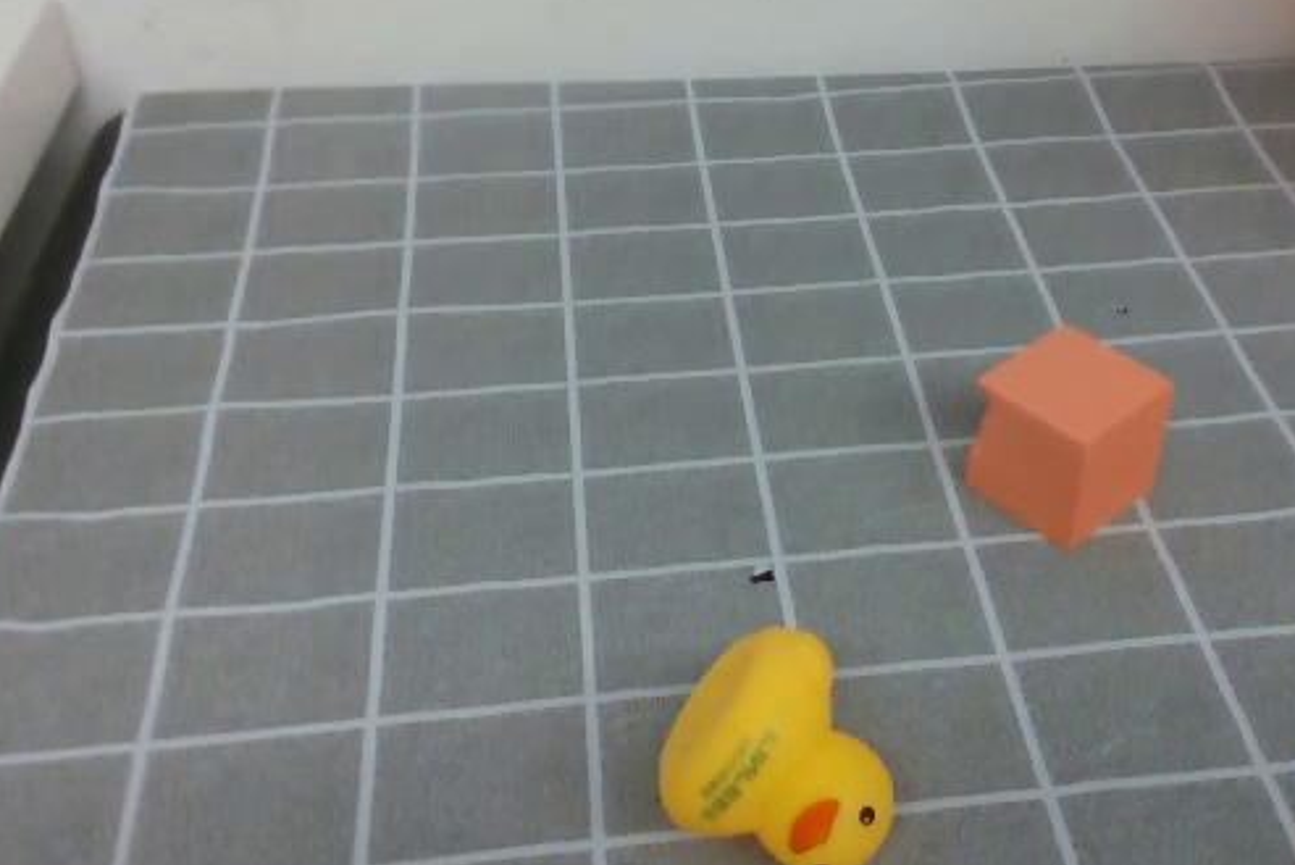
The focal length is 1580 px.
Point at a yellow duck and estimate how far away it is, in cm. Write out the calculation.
Position in the image: (755, 758)
Edges: (684, 708), (891, 785)
Span in pixels = sqrt((891 - 684)^2 + (785 - 708)^2) = 221 px
True span: about 4.8 cm
Distance = focal length * true span / span in pixels = 1580 * 4.8 / 221 = 34.3 cm
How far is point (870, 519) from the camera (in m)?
0.432
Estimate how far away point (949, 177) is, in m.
0.578
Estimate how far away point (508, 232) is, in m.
0.542
